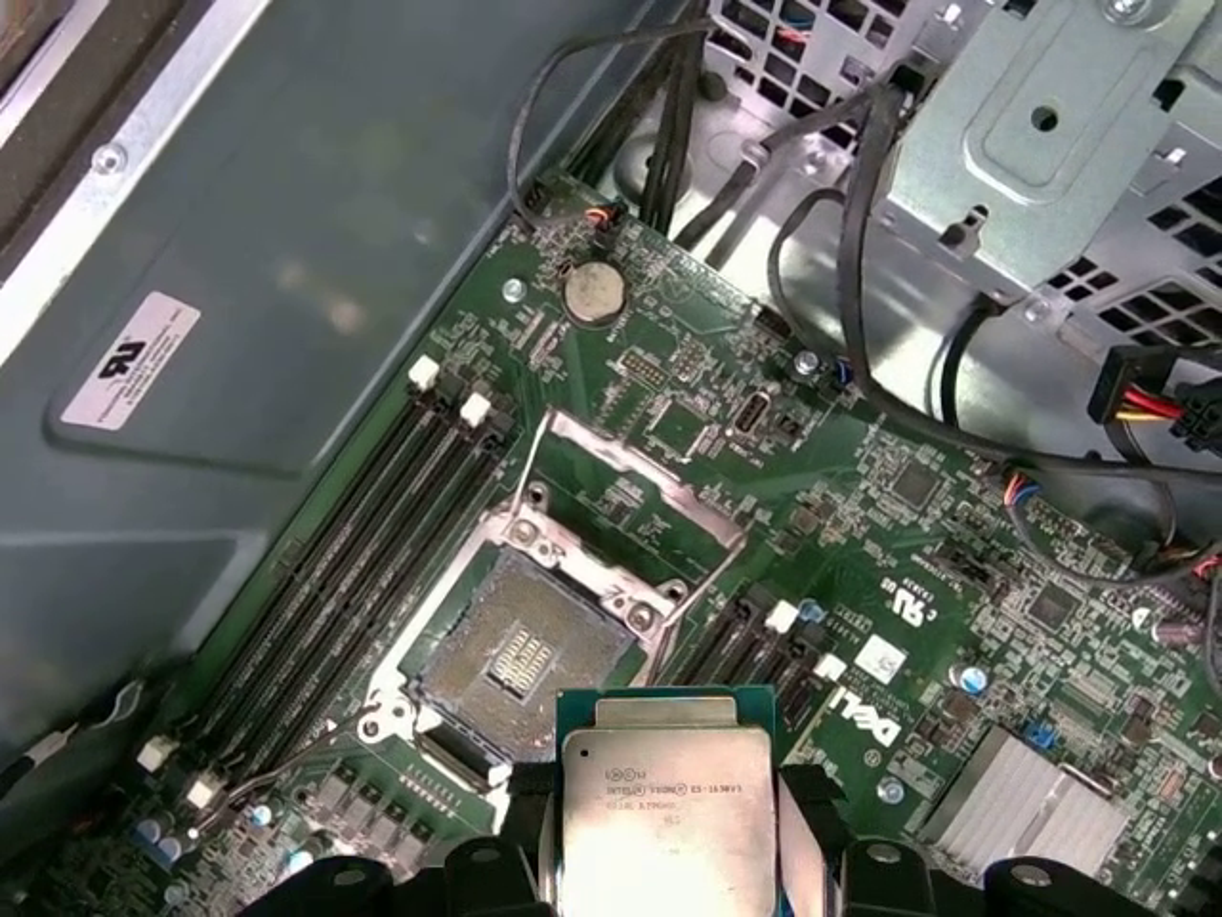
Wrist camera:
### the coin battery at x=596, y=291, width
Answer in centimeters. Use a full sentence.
The physical width of the coin battery at x=596, y=291 comes out to 2.1 cm.

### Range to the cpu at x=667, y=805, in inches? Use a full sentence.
The distance between the lens and the cpu at x=667, y=805 is 5.9 in.

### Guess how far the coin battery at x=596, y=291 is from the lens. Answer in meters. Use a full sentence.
The coin battery at x=596, y=291 is at a depth of 0.250 m.

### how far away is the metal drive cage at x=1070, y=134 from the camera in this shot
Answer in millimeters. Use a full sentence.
The distance from the camera to the metal drive cage at x=1070, y=134 is 167 mm.

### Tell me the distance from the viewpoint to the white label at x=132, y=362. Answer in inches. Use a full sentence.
The camera is separated from the white label at x=132, y=362 by 5.7 in.

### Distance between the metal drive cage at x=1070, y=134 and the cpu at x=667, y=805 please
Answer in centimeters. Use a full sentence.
The real-world distance between the metal drive cage at x=1070, y=134 and the cpu at x=667, y=805 is approximately 17.0 cm.

